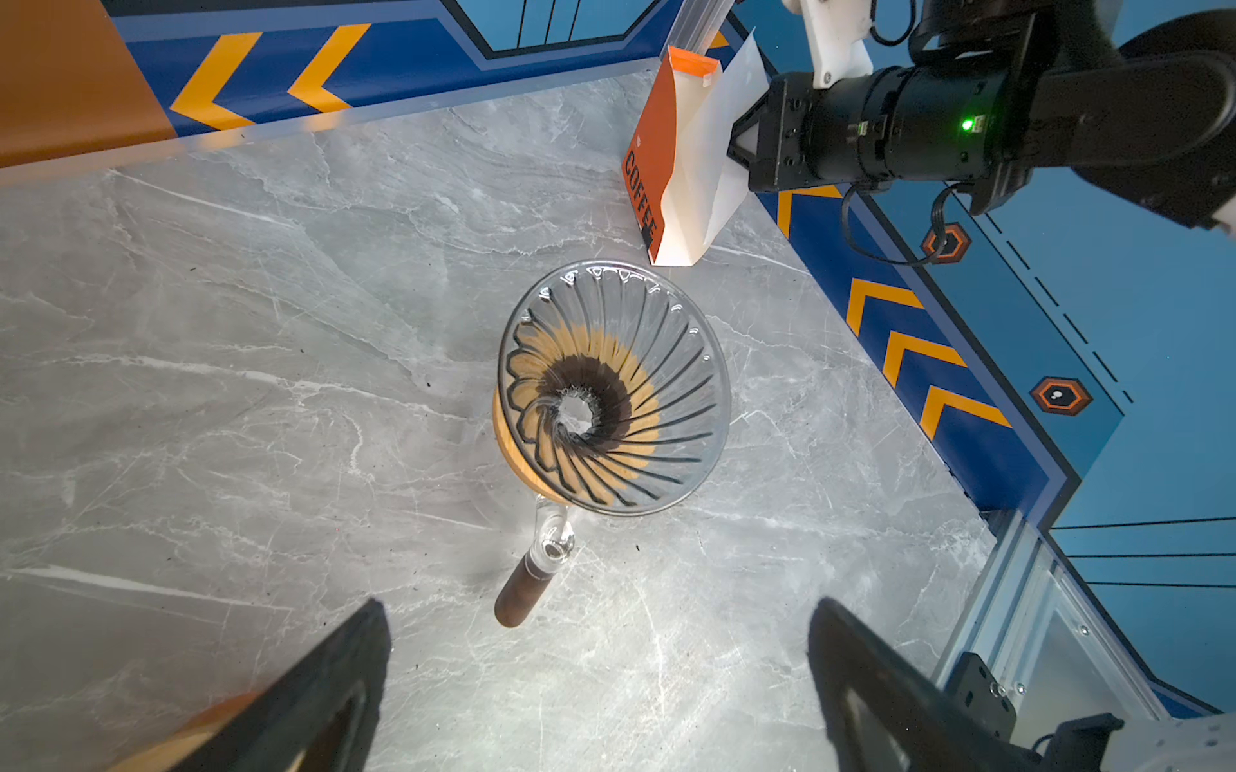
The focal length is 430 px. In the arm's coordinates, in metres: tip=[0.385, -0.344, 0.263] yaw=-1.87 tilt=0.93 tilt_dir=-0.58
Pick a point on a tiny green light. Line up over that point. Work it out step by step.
Tiny green light: pixel (966, 124)
Spot straight below the gripper: (474, 598)
Gap right in the picture ≈ 0.188 m
Gap up in the picture ≈ 0.204 m
Picture right, in the arm's axes = (cos(yaw), sin(yaw)) = (cos(-1.87), sin(-1.87)) = (-0.295, -0.956)
Picture up, in the arm's axes = (-sin(yaw), cos(yaw)) = (0.956, -0.295)
Move = gap right × picture right + gap up × picture up = 0.188 × (-0.295, -0.956) + 0.204 × (0.956, -0.295) = (0.140, -0.240) m
Goal = tip + move = (0.385, -0.344) + (0.140, -0.240) = (0.525, -0.584) m
Length of the move = √(0.140² + (-0.240)²) = 0.278 m
Already lined up (within 0.02 m)? 0.278 ≥ 0.02, so no
